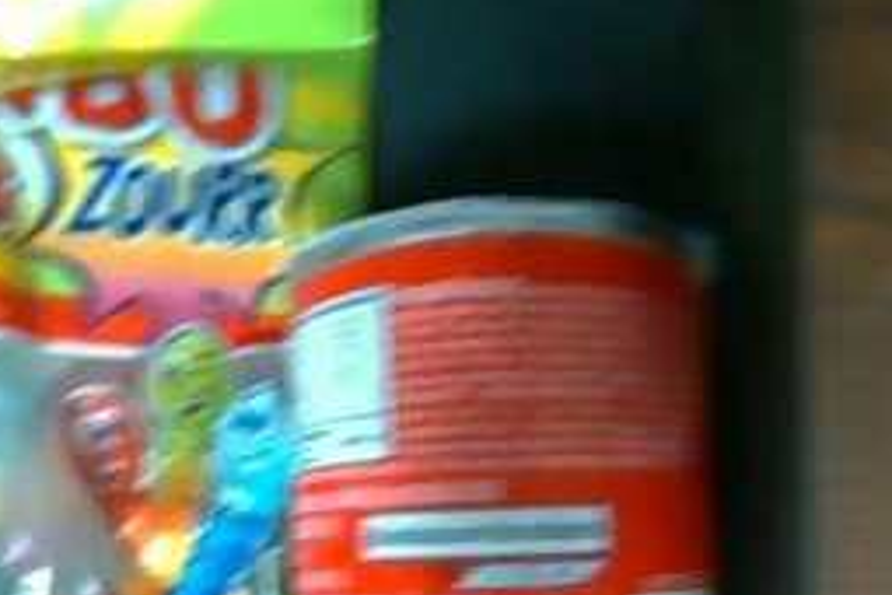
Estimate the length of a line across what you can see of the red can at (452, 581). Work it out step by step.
Actual size ≈ 6.0 cm
Opposite edges: (298, 584), (711, 578)
Apparent size = √((711 - 298)² + (584 - 578)²) = 413 px
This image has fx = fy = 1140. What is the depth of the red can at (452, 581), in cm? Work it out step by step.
Distance from the camera = focal length × actual size / apparent size = 1140 × 6.0 / 413 = 16.6 cm
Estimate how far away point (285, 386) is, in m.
0.203
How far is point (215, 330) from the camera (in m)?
0.203
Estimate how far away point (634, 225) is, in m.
0.165
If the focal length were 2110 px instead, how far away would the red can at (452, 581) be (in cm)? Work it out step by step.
Distance from the camera = focal length × actual size / apparent size = 2110 × 6.0 / 413 = 30.7 cm
